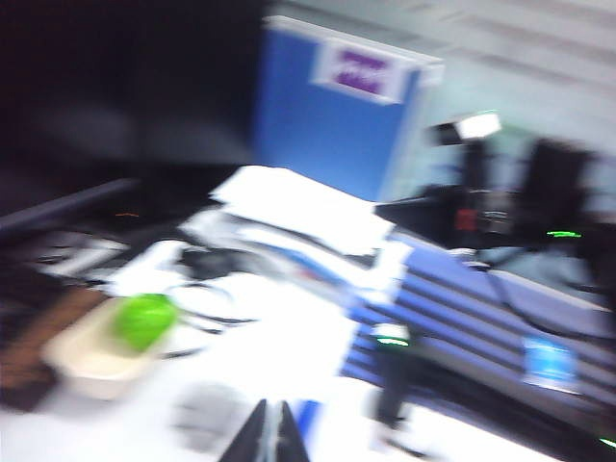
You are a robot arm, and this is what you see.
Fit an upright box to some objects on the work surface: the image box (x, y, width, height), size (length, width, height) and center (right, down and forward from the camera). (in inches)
1. beige plastic tray: [42, 298, 129, 101], [5.5, 5.2, 2.9], [-10.1, 6.4, 22.8] in

